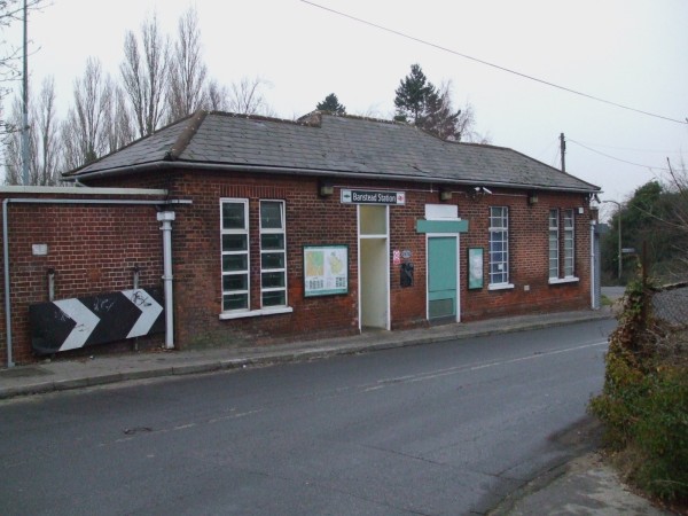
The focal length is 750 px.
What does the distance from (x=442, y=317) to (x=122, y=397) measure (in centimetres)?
1128

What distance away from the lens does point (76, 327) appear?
12805 mm

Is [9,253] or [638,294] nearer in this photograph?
[638,294]

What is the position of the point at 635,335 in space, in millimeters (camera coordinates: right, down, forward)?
(3030, 804, 7762)

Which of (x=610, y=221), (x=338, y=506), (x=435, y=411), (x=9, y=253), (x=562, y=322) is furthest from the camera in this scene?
(x=610, y=221)

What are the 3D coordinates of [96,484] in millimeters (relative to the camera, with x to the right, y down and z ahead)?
(-2053, 1881, 6211)

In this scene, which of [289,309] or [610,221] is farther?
[610,221]

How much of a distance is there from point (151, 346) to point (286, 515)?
9.07 m

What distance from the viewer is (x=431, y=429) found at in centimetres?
838

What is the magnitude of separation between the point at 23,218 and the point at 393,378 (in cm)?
664

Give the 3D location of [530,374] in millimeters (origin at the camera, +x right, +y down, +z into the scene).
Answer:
(3069, 1917, 12312)

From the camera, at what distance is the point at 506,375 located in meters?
12.2

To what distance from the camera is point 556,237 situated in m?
24.5

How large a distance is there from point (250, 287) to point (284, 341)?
1488 mm

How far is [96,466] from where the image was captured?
22.2 feet

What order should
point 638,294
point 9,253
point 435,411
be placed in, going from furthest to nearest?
point 9,253 → point 435,411 → point 638,294

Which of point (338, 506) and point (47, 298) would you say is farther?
point (47, 298)

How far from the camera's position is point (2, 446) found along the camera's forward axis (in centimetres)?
750

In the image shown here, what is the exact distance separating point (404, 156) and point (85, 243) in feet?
30.6

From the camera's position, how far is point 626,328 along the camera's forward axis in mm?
7840

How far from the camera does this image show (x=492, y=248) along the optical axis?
2178cm

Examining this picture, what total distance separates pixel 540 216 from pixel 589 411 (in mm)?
16241

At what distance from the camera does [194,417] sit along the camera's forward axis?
29.1 ft
